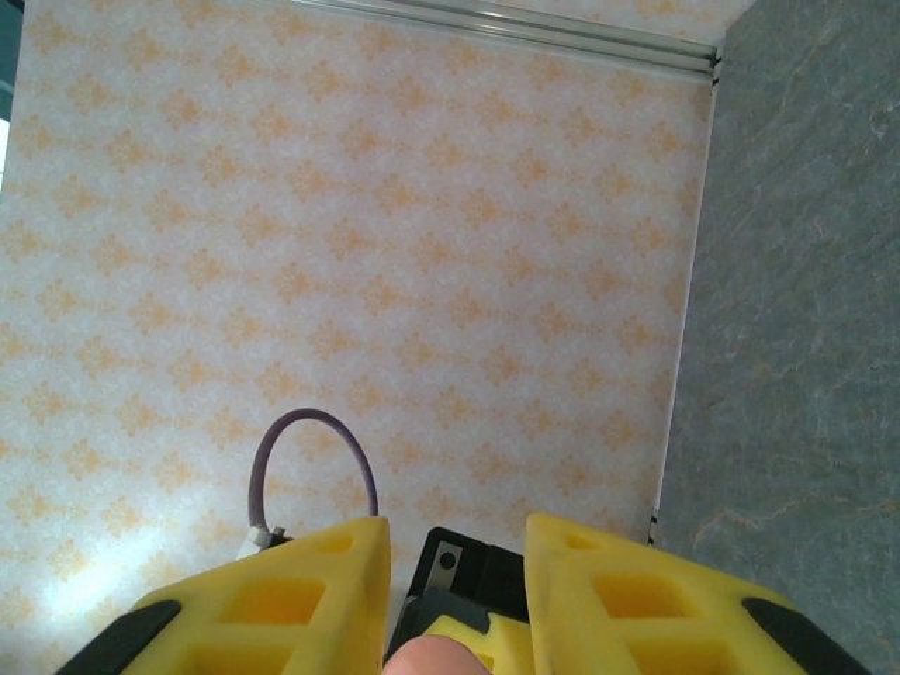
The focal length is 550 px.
the case at (438, 656) fingertip range (centimetres) = 3
